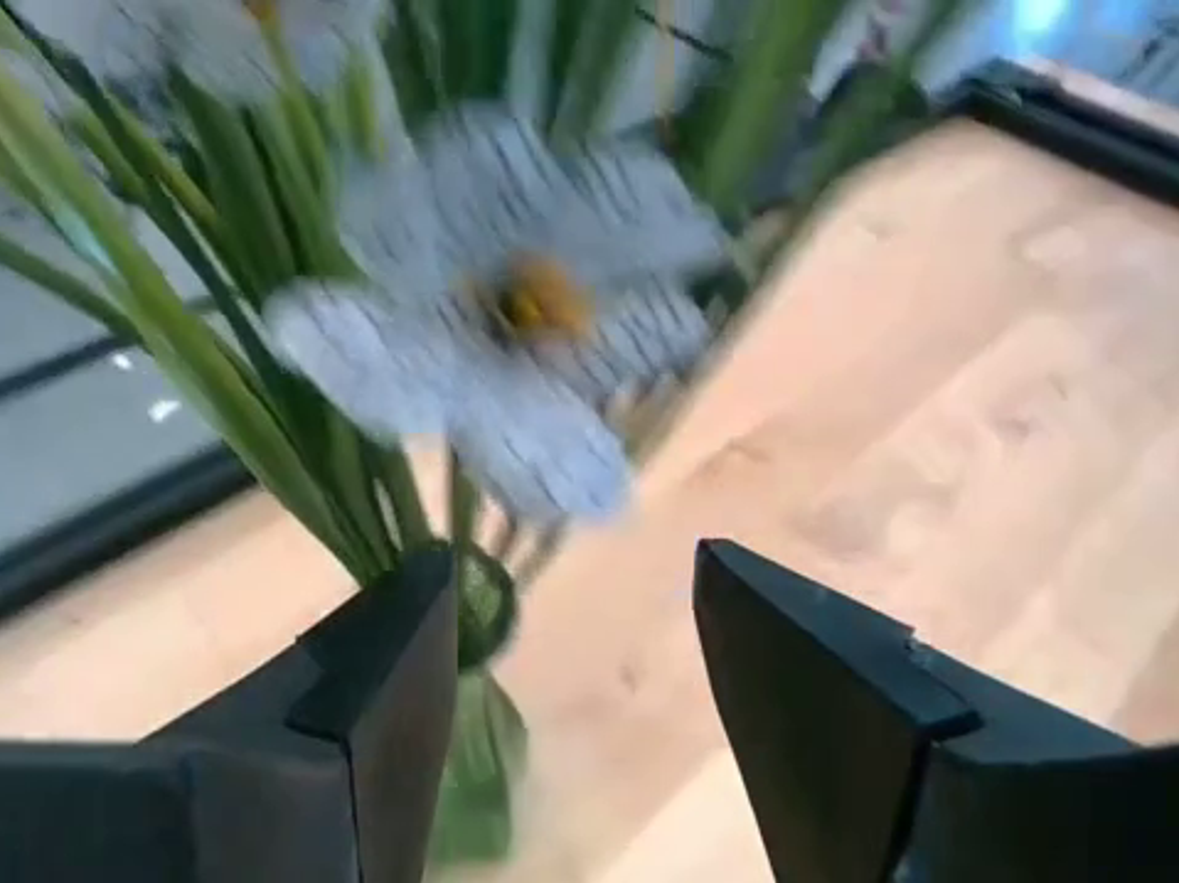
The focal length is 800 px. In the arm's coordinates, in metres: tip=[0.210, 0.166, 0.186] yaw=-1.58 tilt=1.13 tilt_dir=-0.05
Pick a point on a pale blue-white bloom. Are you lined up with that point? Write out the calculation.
Pale blue-white bloom: pixel (498, 311)
Going straight down, the gripper lands at: (577, 590)
Offset right in the image ≈ -0.015 m
Offset up in the image ≈ -0.002 m
Image right, in the arm's axes = (cos(yaw), sin(yaw)) = (cos(-1.58), sin(-1.58)) = (-0.009, -1.000)
Image up, in the arm's axes = (-sin(yaw), cos(yaw)) = (1.000, -0.009)
Move = offset right × image right + offset up × image up = -0.015 × (-0.009, -1.000) + (-0.002) × (1.000, -0.009) = (-0.002, 0.015) m
Target = tip + move = (0.210, 0.166) + (-0.002, 0.015) = (0.208, 0.181) m
Length of the move = √((-0.002)² + 0.015²) = 0.015 m
Lined up (within 0.02 m)? 0.015 < 0.02, so yes
